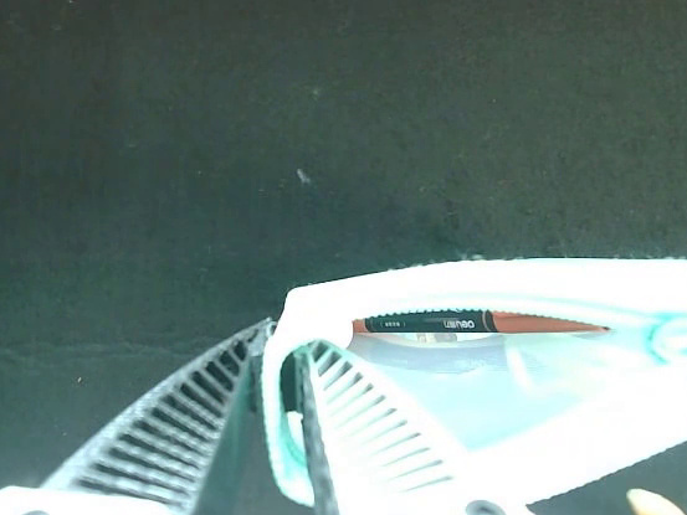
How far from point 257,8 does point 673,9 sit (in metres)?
0.194

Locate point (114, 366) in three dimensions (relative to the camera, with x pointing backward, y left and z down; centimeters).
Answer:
(-25.7, 10.5, 5.0)

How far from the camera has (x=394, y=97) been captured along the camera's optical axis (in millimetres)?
265

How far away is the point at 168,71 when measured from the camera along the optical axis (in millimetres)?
266

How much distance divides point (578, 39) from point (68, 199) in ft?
0.822

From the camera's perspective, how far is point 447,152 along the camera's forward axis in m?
0.263

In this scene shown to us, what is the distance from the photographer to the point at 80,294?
0.854ft

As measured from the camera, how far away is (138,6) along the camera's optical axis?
0.267m

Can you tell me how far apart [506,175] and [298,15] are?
0.407 feet

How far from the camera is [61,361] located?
25.8 cm

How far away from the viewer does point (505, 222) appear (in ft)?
0.846

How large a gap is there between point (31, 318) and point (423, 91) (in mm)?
212

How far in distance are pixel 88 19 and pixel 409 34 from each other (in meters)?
0.154

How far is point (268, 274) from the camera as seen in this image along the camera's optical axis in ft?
0.848

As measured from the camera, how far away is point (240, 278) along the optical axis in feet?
0.849

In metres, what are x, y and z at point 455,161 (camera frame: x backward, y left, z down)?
(-0.262, -0.052, -0.045)

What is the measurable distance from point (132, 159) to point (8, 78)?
7.3 centimetres

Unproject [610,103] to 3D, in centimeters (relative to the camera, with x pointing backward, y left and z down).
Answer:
(-26.2, -12.3, -7.1)
